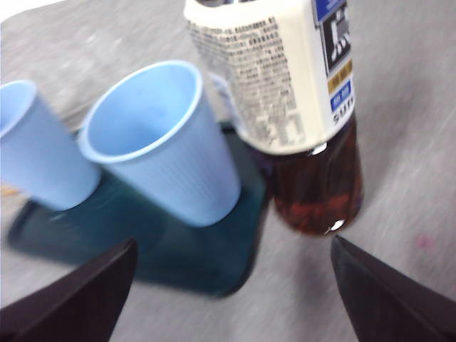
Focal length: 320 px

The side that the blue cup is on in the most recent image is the left.
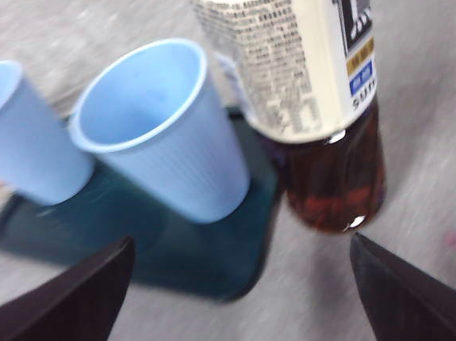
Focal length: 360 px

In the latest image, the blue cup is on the left.
